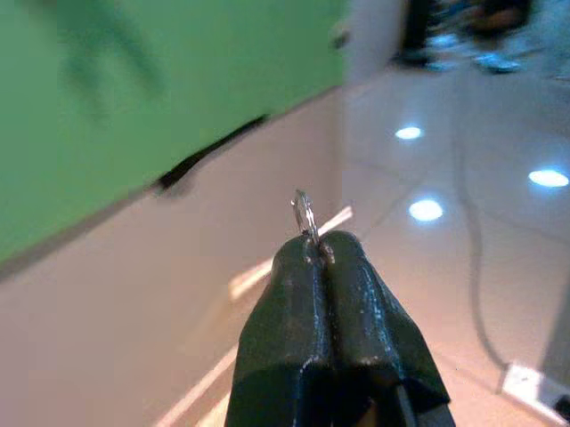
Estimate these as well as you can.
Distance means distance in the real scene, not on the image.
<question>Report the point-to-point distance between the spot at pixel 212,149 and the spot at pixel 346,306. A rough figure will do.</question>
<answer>~346 millimeters</answer>
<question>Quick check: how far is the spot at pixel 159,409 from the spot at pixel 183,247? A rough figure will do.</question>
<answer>~301 millimeters</answer>
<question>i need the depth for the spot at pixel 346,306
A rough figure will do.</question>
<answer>~66 millimeters</answer>
